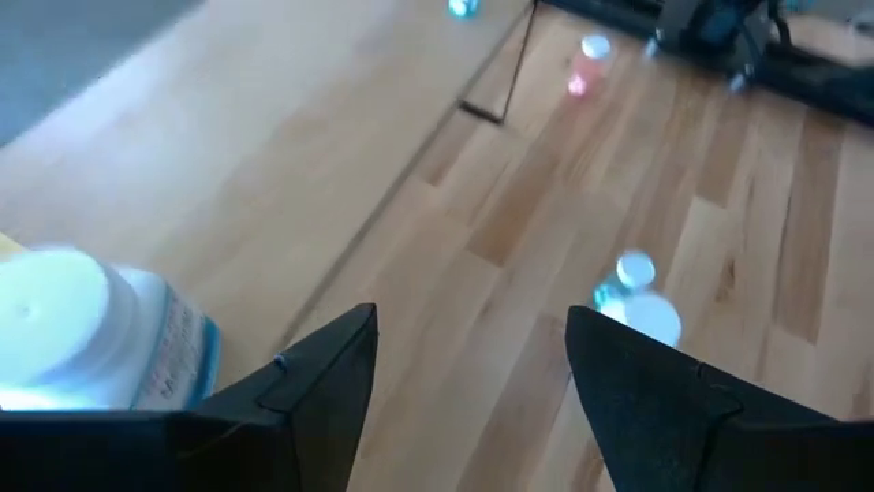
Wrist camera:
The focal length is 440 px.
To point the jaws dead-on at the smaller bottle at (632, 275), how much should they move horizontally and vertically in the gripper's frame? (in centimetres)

13.1 centimetres to the right, 7.3 centimetres down

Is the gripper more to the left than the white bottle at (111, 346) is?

No

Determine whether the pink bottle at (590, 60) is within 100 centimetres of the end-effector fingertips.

Yes

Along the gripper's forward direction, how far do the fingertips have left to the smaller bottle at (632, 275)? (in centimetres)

20.2 centimetres

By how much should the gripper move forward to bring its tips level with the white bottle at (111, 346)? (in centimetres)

0.9 centimetres

